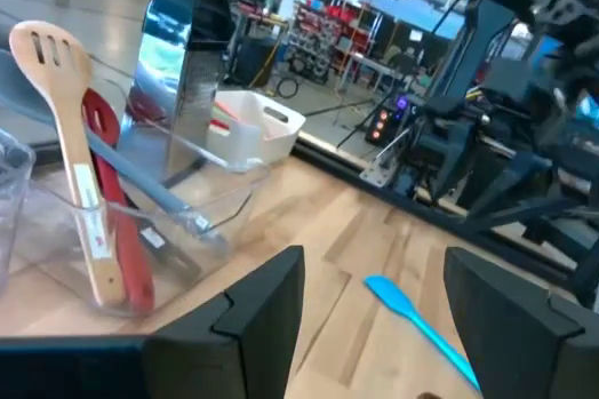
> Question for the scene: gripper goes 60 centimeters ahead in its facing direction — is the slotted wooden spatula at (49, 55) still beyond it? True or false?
False.
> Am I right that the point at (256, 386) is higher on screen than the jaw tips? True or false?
False.
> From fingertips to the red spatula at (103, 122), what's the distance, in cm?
41.2 centimeters.
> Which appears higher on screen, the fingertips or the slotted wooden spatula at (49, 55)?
The slotted wooden spatula at (49, 55).
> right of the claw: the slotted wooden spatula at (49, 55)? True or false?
False.
